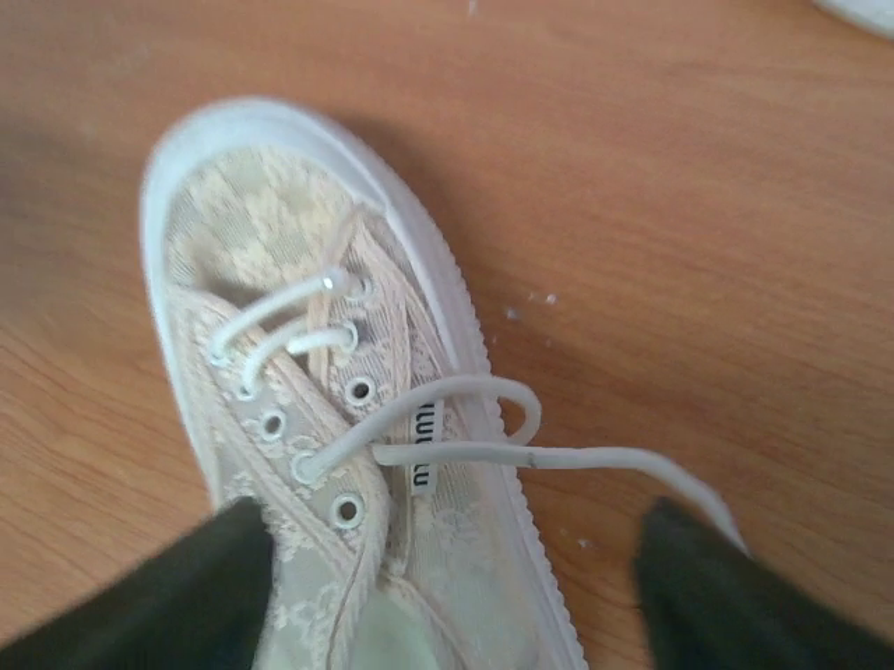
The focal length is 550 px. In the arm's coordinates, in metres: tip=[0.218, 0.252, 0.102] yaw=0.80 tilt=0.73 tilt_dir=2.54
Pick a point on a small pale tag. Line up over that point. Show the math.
Small pale tag: pixel (429, 415)
Spot straight below the gripper: (478, 516)
Error right in the picture ~ -0.013 m
Error up in the picture ~ 0.025 m
Picture right, in the arm's axes = (cos(yaw), sin(yaw)) = (cos(0.80), sin(0.80)) = (0.697, 0.717)
Picture up, in the arm's axes = (-sin(yaw), cos(yaw)) = (-0.717, 0.697)
Move = error right * picture right + error up * picture up = -0.013 * (0.697, 0.717) + 0.025 * (-0.717, 0.697) = (-0.027, 0.008) m
Target = tip + move = (0.218, 0.252) + (-0.027, 0.008) = (0.191, 0.260) m
Length of the move = sqrt((-0.027)**2 + 0.008**2) = 0.028 m
Lined up before moving (within 0.02 m)? 0.028 >= 0.02, so no
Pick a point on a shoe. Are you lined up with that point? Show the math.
Shoe: pixel (337, 391)
Spot straight below the gripper: (478, 516)
Error right in the picture ~ -0.038 m
Error up in the picture ~ 0.032 m
Picture right, in the arm's axes = (cos(yaw), sin(yaw)) = (cos(0.80), sin(0.80)) = (0.697, 0.717)
Picture up, in the arm's axes = (-sin(yaw), cos(yaw)) = (-0.717, 0.697)
Move = error right * picture right + error up * picture up = -0.038 * (0.697, 0.717) + 0.032 * (-0.717, 0.697) = (-0.049, -0.005) m
Target = tip + move = (0.218, 0.252) + (-0.049, -0.005) = (0.169, 0.247) m
Length of the move = sqrt((-0.049)**2 + (-0.005)**2) = 0.049 m
Lined up (within 0.02 m)? 0.049 >= 0.02, so no
